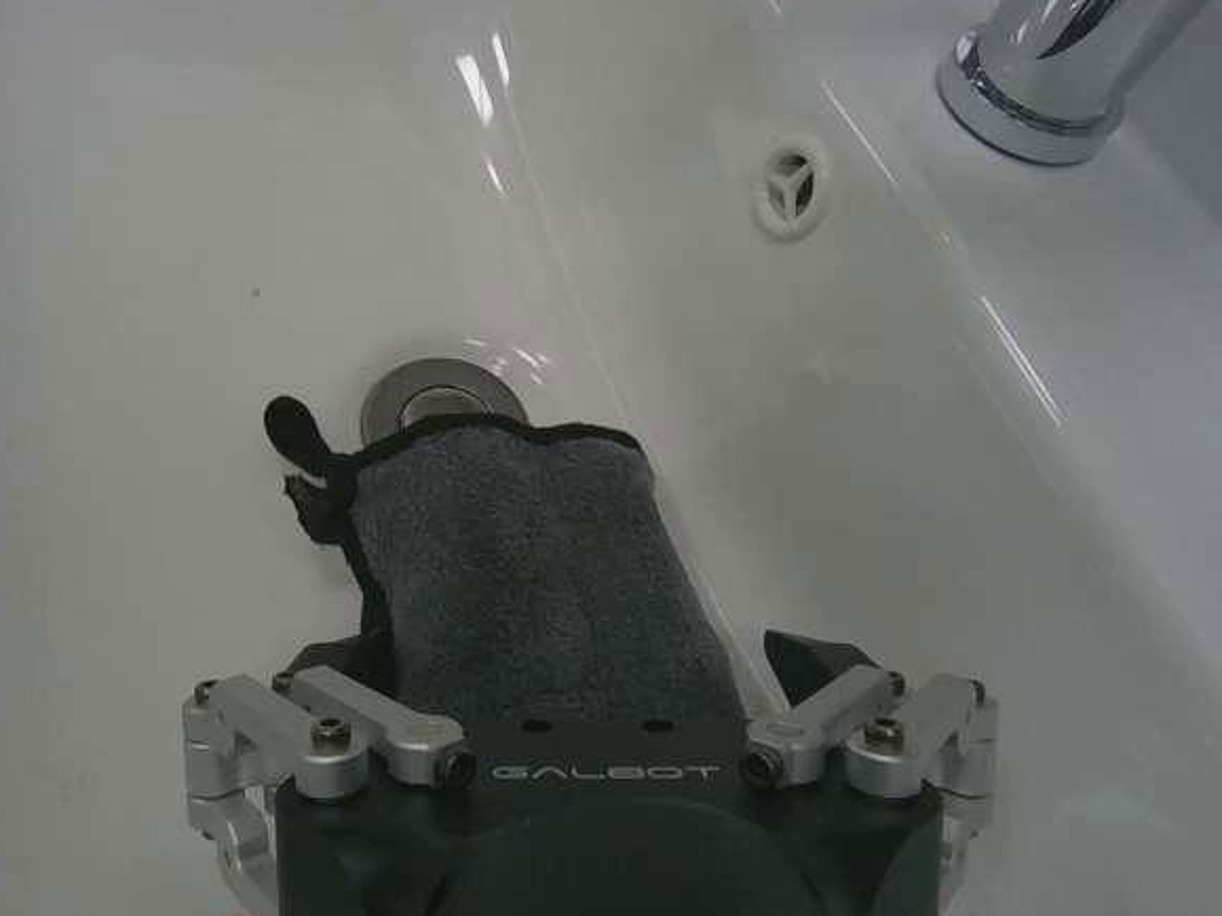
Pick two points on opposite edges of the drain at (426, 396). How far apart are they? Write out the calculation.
Physical size: about 5.1 cm
Edges: (363, 406), (505, 385)
Apparent size = sqrt((505 - 363)^2 + (406 - 385)^2) = 144 px
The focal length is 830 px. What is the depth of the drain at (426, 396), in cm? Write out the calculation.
Depth = focal length * physical size / apparent size = 830 * 5.1 / 144 = 29.4 cm
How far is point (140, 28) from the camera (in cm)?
32.7
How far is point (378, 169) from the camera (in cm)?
33.4
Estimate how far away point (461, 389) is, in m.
0.298
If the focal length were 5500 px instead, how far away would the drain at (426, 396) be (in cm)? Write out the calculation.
Depth = focal length * physical size / apparent size = 5500 * 5.1 / 144 = 194.8 cm
